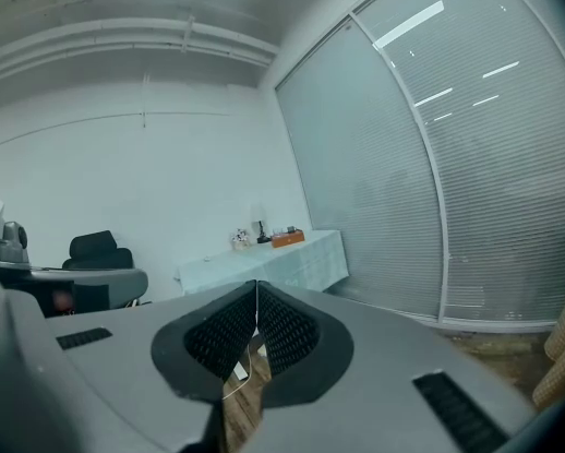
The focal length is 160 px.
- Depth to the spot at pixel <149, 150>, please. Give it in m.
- approx. 0.996 m
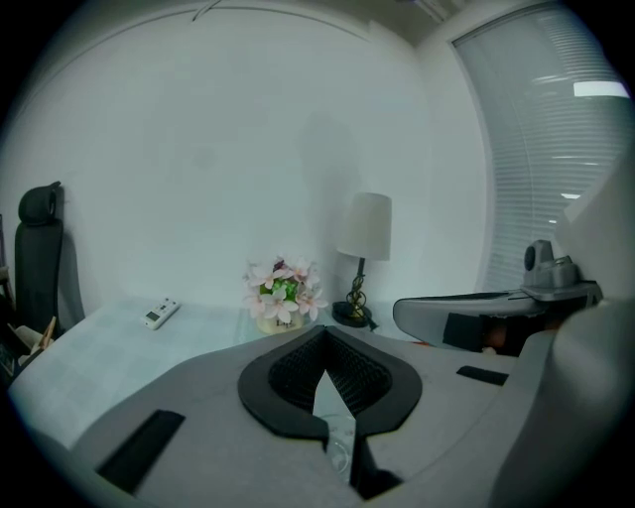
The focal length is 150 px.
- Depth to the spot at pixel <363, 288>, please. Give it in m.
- approx. 0.551 m
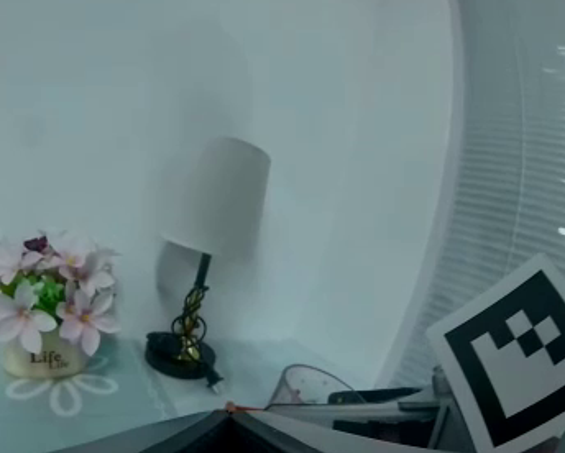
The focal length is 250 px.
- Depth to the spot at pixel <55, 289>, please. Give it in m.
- approx. 0.177 m
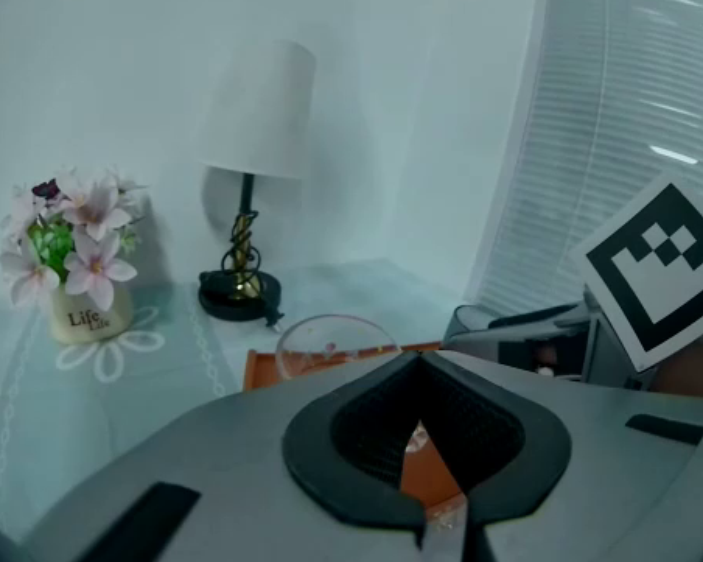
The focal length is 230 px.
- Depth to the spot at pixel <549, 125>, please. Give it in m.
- approx. 0.305 m
